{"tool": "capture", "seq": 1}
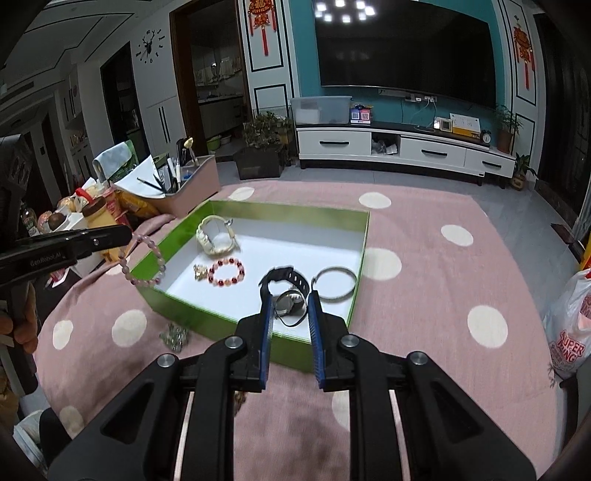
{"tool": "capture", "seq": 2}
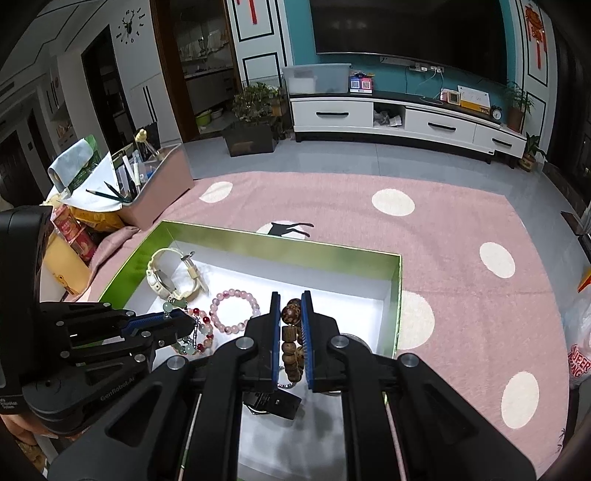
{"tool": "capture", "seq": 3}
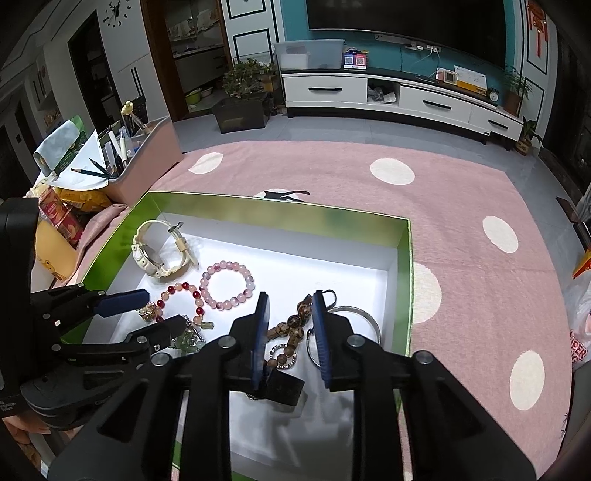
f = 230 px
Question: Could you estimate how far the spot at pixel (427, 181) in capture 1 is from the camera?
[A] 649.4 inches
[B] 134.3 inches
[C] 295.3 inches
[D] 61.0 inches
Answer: D

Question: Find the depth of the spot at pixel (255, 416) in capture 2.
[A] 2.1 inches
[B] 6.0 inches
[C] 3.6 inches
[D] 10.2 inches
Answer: B

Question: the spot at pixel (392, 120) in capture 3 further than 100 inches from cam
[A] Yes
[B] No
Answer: B

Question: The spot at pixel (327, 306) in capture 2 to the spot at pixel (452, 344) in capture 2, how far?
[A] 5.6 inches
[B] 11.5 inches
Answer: A

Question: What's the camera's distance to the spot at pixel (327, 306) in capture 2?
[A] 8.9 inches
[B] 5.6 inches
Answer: A

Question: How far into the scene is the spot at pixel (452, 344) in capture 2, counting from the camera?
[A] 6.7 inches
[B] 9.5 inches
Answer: A

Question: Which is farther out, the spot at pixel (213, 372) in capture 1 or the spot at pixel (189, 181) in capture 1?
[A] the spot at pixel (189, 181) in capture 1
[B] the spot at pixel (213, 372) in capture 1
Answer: A

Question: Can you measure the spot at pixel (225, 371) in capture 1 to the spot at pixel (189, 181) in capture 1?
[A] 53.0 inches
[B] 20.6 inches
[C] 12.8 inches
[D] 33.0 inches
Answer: B

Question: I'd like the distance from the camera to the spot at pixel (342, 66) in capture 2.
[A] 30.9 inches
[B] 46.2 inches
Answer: B

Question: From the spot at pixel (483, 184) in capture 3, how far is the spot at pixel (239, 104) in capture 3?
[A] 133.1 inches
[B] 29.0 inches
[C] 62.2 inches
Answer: C

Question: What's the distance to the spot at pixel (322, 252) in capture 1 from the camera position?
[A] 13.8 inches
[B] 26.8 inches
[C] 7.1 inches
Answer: A

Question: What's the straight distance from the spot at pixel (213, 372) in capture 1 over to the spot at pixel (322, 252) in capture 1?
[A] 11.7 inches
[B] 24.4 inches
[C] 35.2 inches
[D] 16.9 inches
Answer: A

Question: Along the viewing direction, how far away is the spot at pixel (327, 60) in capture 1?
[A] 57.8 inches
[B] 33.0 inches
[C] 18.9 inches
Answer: A

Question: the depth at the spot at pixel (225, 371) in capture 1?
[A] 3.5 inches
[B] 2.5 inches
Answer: B

